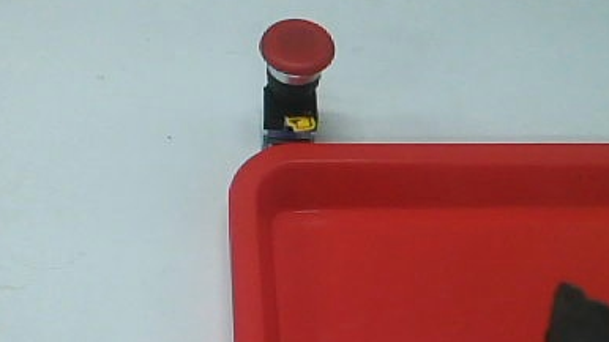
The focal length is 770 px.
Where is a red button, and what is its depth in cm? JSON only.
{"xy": [297, 48], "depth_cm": 39.3}
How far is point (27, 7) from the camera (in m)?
0.505
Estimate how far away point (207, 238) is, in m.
0.408
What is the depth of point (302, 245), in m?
0.407
